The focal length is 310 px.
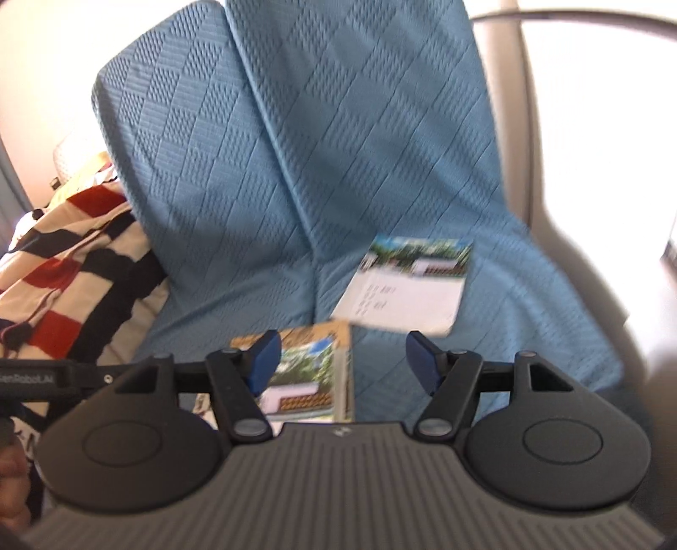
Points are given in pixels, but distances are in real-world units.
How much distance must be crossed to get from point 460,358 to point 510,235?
18.71 inches

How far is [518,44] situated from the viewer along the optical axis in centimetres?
38.0

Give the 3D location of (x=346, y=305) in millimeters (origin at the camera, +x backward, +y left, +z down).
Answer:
(-479, -6, 62)

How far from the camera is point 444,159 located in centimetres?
47.5

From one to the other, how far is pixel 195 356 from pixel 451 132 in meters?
0.564

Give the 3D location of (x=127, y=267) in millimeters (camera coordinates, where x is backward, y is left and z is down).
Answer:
(-539, 447, 4)

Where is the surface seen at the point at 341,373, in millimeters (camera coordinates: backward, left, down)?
(-336, 1, 121)

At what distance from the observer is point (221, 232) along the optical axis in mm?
569

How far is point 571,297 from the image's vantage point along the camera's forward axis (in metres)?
0.355

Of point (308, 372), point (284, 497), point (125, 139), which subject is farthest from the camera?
point (125, 139)

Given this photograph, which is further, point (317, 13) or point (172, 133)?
point (172, 133)

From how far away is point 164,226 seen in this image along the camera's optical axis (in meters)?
0.570

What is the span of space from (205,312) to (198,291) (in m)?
0.072

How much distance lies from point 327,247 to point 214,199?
0.228 metres

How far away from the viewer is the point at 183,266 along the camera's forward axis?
60.8 centimetres

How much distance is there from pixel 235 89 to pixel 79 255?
1.571ft

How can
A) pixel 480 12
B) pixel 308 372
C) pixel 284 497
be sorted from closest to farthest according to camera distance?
pixel 284 497, pixel 308 372, pixel 480 12

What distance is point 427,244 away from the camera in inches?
20.93

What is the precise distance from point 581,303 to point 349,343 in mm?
337

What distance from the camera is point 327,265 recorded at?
0.568 metres

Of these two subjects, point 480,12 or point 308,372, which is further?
point 480,12

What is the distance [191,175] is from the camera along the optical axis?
1.661 feet

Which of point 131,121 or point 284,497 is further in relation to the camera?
point 131,121
